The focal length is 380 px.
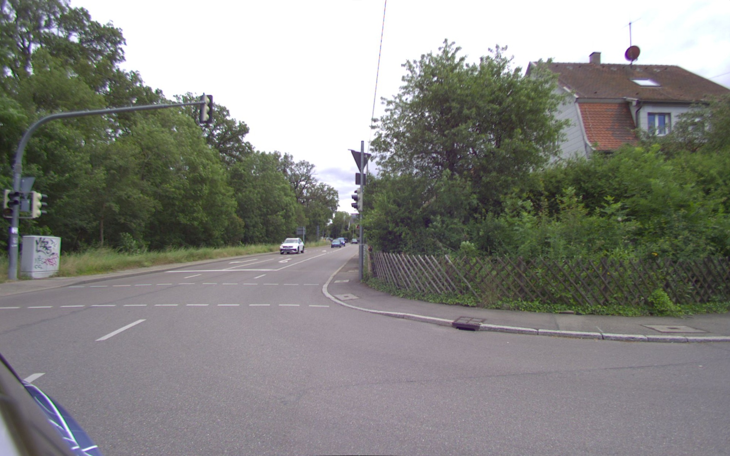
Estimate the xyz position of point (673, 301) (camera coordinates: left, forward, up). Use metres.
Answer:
(-6.01, 7.26, -1.39)

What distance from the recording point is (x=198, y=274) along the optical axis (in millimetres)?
17028

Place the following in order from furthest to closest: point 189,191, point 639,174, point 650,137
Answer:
point 189,191
point 650,137
point 639,174

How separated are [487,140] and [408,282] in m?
4.38

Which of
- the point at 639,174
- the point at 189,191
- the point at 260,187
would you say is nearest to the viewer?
the point at 639,174

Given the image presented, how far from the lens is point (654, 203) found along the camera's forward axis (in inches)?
360

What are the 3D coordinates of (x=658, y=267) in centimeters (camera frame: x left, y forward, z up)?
(-598, 758, -79)

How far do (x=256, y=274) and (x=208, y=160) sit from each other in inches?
1019

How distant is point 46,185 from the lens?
17.8 m

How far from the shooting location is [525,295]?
26.1 feet

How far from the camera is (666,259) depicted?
8.00 m

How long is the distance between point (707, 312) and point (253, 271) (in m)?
16.0

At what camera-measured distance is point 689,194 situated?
8701 mm

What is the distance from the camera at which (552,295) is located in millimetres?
7973

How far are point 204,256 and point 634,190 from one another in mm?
24769

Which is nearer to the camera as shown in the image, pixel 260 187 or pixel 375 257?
pixel 375 257

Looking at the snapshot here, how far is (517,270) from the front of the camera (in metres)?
8.93

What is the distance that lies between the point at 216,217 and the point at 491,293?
1343 inches

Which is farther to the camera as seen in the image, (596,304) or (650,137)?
(650,137)

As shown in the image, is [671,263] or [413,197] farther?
[413,197]

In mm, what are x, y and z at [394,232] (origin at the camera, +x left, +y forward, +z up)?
(-1054, 11311, -163)

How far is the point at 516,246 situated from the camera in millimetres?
9291

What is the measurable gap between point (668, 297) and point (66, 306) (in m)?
12.5
